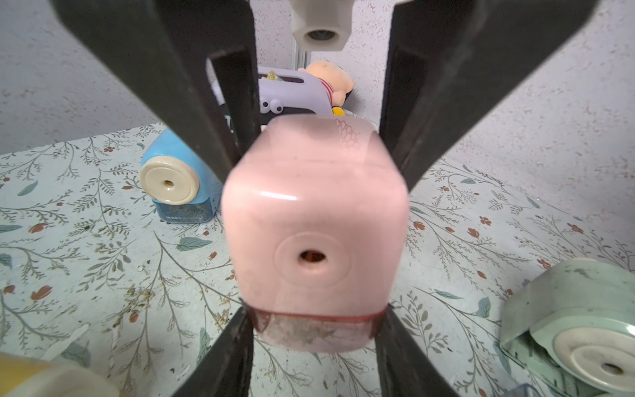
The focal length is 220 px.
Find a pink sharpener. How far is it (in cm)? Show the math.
Pixel: (315, 224)
Endpoints: (225, 233), (405, 233)
Apparent span = 405 - 225 = 180 px
Actual span ≈ 4.8 cm
Depth = focal length × actual span / apparent span = 220 × 4.8 / 180 = 5.9 cm
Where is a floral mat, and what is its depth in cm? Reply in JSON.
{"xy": [86, 240], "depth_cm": 22.1}
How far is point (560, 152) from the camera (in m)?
0.376
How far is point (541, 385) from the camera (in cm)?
18.0
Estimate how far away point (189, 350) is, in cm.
16.6
